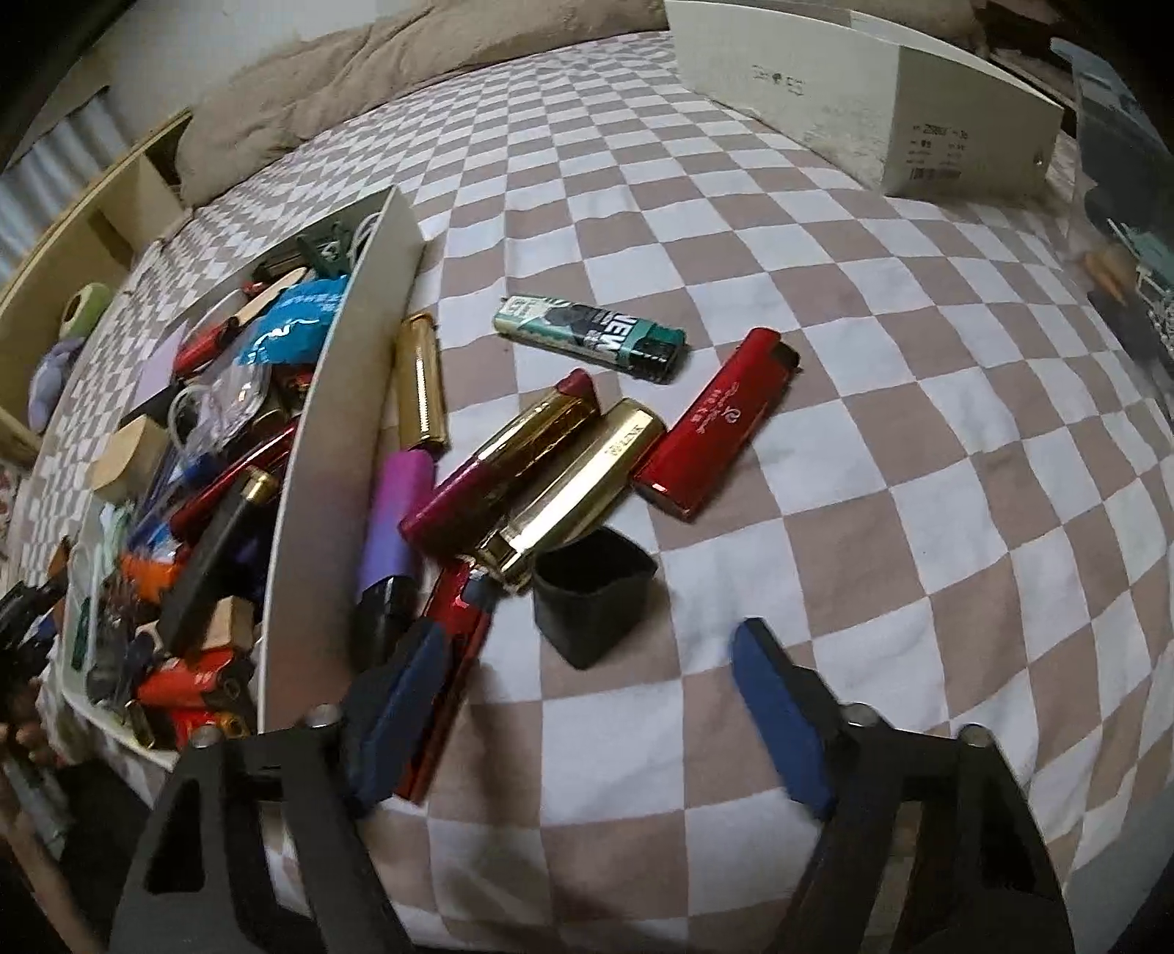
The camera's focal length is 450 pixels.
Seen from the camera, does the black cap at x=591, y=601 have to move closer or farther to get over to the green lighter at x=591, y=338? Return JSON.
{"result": "farther"}
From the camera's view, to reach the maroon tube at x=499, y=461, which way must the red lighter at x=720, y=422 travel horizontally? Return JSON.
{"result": "left"}
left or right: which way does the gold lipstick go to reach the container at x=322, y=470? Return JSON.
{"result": "left"}
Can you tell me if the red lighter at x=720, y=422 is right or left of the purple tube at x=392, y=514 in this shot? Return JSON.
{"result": "right"}
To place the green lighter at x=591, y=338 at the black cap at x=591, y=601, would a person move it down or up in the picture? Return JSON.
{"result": "down"}
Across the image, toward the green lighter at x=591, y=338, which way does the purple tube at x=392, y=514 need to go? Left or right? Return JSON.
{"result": "right"}
